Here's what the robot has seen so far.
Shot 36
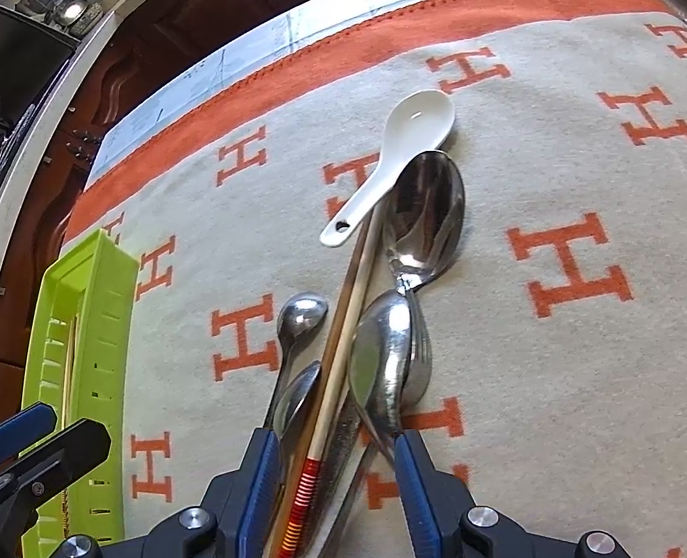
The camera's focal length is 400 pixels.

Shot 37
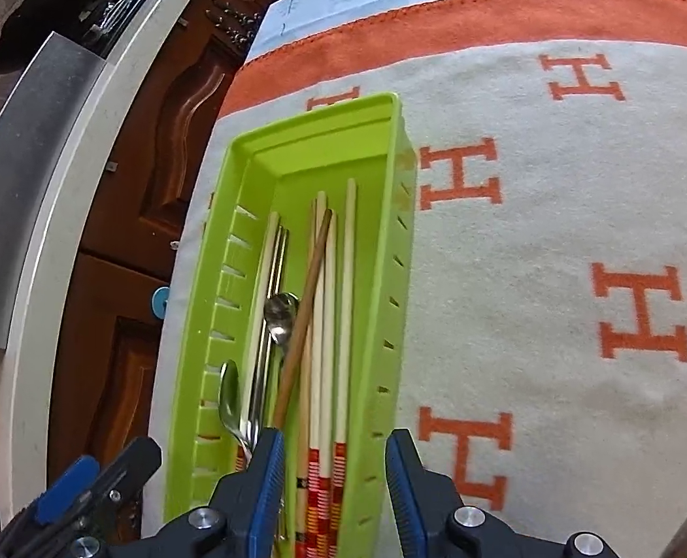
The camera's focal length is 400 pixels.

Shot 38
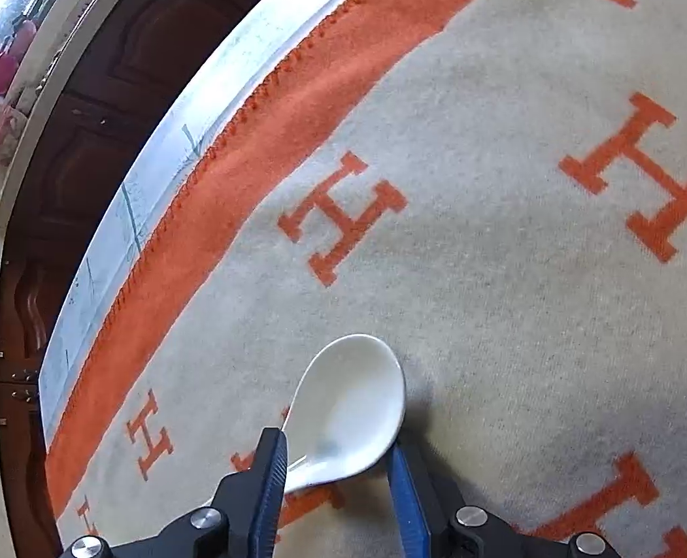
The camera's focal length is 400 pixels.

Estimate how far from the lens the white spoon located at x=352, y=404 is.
Its depth is about 0.122 meters.

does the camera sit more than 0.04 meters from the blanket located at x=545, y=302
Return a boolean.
True

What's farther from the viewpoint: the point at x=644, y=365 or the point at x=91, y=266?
The point at x=91, y=266, it's more distant.

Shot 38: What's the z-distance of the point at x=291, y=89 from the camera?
Its depth is about 0.192 meters.

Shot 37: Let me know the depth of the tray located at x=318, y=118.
Roughly 0.224 meters from the viewpoint.

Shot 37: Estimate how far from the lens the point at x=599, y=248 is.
About 0.166 meters.

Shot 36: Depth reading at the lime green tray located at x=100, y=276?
The lime green tray located at x=100, y=276 sits about 0.264 meters away.

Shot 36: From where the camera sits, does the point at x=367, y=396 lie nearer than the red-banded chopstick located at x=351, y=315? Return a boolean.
True

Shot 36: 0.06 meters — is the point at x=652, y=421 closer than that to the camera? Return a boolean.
False

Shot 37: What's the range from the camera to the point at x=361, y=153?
0.244 meters from the camera.

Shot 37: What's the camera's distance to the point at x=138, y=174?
Roughly 0.395 meters from the viewpoint.

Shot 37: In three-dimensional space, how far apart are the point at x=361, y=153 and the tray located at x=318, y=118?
Just about 0.036 meters.

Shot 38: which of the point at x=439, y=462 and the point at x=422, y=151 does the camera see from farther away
The point at x=422, y=151, it's more distant.

